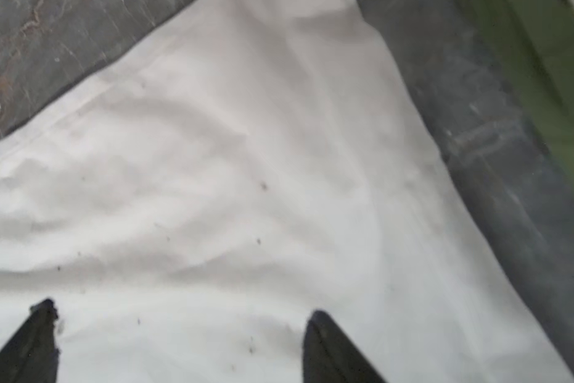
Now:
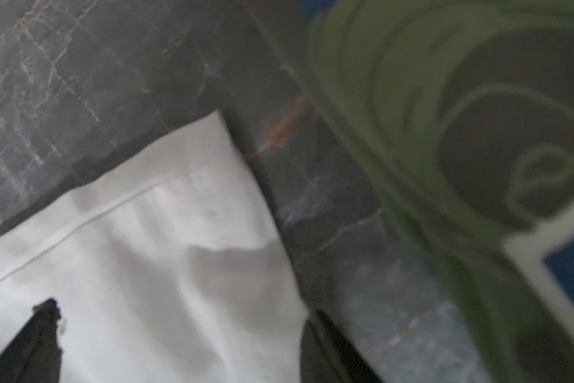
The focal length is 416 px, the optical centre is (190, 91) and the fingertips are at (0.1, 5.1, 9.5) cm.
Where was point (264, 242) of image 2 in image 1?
[346, 5]
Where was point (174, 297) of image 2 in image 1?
[282, 45]
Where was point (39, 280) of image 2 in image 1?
[183, 52]
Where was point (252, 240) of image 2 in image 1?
[338, 4]
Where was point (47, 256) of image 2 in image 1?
[190, 35]
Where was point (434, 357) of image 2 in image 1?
[459, 68]
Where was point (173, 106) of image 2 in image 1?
out of view
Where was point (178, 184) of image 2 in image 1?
out of view
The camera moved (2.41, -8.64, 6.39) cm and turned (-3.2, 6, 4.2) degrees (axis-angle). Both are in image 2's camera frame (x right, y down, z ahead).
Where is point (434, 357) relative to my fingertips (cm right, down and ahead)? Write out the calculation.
Match in image 1: (459, 68)
Lens distortion: small
Without the rotation = (459, 68) rotated by (3.2, -6, -4.2) degrees = (399, 30)
Disparity in y = 30 − 357 = -327 px
Pixels from centre = 30 − 91 = -61 px
Depth = (focal length × move down − pixels from centre × move ahead) ÷ disparity = (416 × (-8.64) − (-61) × 6.39) ÷ (-327) = (-3594.24 − (-389.79)) ÷ (-327) = -3204.45 ÷ (-327) = 9.8 cm
Right of the camera ≈ 5.8 cm
Down from the camera ≈ 5.9 cm
Offset = (right, down, depth) − fingertips = (5.8, 5.9, 9.8) − (0.1, 5.1, 9.5) = (5.7, 0.8, 0.3) cm
Would closing now pinch that exact spot? no
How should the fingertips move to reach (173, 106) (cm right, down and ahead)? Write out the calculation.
Match in image 1: out of view, so can't triangulate
Estimated depth ≈ 12.6 cm
Right of the camera = (x − centre x) × depth ÷ focal length = (173 − 190) × 12.6 ÷ 416 = -0.5 cm
Down from the camera = (y − centre y) × depth ÷ focal length = (106 − 91) × 12.6 ÷ 416 = 0.5 cm
Offset = (right, down, depth) − fingertips = (-0.5, 0.5, 12.6) − (0.1, 5.1, 9.5) = (-0.6, -4.6, 3.1) cm
Would closing now pinch that exact spot? no
